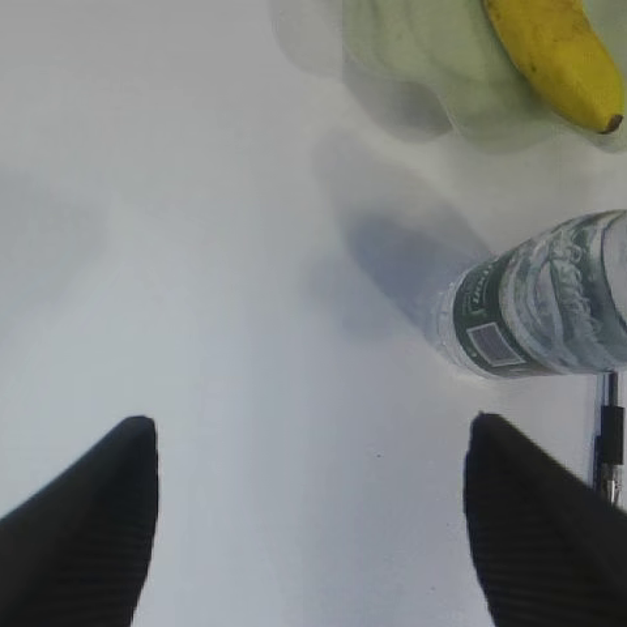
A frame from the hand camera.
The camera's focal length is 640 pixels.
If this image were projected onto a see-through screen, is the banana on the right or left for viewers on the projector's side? right
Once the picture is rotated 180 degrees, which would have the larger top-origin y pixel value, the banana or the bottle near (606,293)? the banana
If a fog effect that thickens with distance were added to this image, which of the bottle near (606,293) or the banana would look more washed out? the banana
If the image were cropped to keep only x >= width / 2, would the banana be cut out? no
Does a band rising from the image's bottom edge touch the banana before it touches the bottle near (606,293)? no
